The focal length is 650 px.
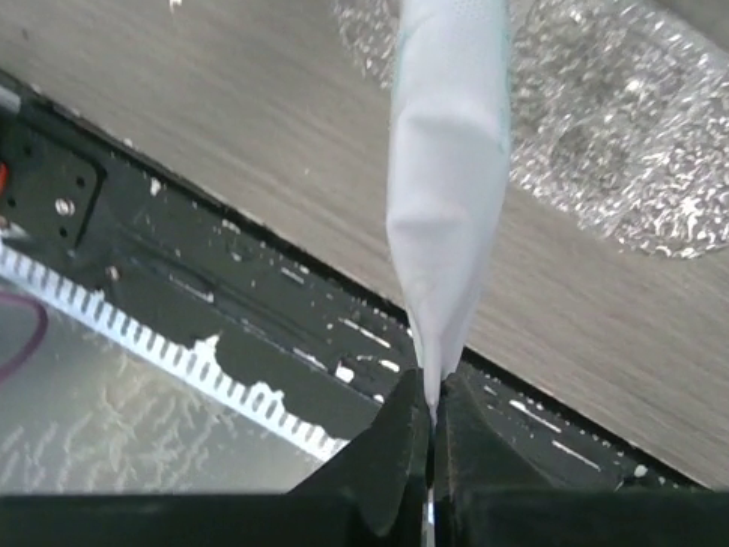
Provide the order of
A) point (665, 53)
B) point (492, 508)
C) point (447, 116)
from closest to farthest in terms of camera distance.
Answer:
1. point (492, 508)
2. point (447, 116)
3. point (665, 53)

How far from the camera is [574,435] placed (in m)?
0.43

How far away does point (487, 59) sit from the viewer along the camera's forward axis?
169mm

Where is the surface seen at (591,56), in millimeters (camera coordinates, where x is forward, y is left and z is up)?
(284, -102, 97)

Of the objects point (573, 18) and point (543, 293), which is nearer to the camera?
point (573, 18)

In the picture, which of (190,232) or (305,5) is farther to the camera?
(190,232)

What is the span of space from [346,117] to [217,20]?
96 mm

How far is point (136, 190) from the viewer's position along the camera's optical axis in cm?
45.9

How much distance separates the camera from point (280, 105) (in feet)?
1.37

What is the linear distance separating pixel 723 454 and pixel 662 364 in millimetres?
79

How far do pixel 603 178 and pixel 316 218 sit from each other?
19.5 centimetres

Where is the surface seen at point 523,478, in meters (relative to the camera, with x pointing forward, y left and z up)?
(0.081, -0.021, -0.027)

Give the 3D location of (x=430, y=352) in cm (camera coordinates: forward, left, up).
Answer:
(13.9, -1.5, -1.7)

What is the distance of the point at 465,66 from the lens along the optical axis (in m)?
0.17

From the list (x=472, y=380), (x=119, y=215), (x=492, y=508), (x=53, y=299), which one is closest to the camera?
(x=492, y=508)

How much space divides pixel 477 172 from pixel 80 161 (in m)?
0.36

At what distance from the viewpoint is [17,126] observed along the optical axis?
1.501 feet

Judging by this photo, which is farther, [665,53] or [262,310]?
[262,310]

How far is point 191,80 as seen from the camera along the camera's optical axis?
0.43 m

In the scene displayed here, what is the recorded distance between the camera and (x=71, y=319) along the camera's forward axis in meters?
0.50

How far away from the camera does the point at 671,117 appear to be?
0.928ft

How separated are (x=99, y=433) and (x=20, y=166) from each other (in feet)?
0.68

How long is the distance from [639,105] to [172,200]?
0.30m
